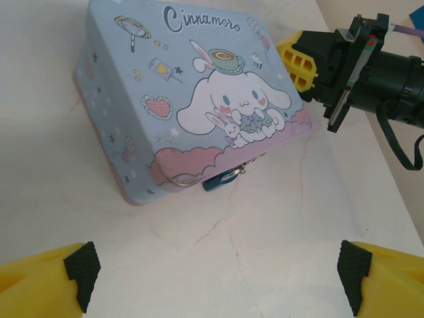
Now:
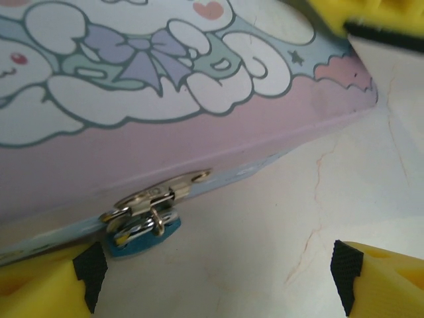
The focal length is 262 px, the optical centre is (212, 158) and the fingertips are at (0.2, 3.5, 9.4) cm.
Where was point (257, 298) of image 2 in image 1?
[176, 246]
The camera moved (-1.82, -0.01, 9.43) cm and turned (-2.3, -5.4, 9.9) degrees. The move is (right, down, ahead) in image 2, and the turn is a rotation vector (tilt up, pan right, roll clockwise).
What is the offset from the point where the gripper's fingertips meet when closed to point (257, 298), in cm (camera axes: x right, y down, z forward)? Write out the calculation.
Match in image 1: (176, 246)
Lens distortion: small
With the camera's turn undone = (176, 246) rotated by (2.3, 5.4, -9.9) degrees = (216, 237)
Parallax in y = 237 - 298 = -61 px
Pixels from centre = 237 - 158 = 79 px
Depth = (focal length × move down - pixels from centre × move ahead) / parallax = (262 × (-0.01) - 79 × 9.43) / (-61) = (-2.62 - 744.97) / (-61) = -747.59 / (-61) = 12.3 cm
Right of the camera = (x - centre x) × depth / focal length = (257 - 212) × 12.3 / 262 = 2.1 cm
Down from the camera = (y - centre y) × depth / focal length = (298 - 158) × 12.3 / 262 = 6.6 cm
From the fingertips = (right, down, depth) - fingertips = (2.1, 6.6, 12.3) - (0.2, 3.5, 9.4) = (1.9, 3.1, 2.9) cm
Would the fingertips close on that exact spot? no
